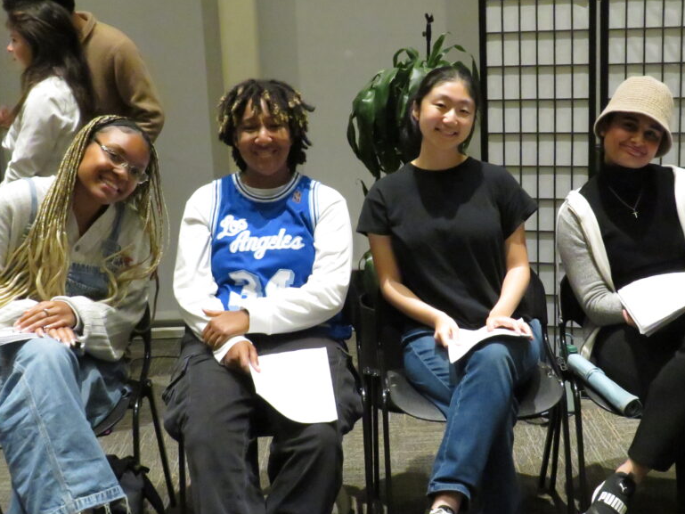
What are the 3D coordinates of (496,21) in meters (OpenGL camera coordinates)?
(0.64, 0.97, -3.48)

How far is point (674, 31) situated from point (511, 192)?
1.44 m

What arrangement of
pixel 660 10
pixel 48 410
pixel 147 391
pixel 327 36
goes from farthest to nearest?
pixel 327 36
pixel 660 10
pixel 147 391
pixel 48 410

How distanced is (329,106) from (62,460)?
2612 millimetres

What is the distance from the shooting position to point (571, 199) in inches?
95.3

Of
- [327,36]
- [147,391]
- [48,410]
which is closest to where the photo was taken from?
[48,410]

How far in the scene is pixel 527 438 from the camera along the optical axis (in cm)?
314

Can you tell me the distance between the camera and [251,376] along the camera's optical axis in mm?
2200

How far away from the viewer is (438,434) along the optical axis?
3255mm

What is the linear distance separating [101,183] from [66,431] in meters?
0.66

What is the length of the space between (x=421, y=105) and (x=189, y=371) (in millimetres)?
968

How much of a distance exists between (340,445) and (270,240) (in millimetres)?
615

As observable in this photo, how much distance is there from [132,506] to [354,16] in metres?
2.68

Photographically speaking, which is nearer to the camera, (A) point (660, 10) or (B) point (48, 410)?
(B) point (48, 410)

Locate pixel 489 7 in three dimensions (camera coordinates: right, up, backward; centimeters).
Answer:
(61, 103, -347)

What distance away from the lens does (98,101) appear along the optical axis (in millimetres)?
3196

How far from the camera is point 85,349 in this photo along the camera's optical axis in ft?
7.47

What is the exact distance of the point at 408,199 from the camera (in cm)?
242

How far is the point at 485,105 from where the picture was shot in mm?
3553

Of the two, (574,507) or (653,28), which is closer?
(574,507)

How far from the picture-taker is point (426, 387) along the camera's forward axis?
90.0 inches

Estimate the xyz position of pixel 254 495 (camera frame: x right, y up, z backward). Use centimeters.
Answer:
(-21, -58, -209)

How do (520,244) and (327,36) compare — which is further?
(327,36)
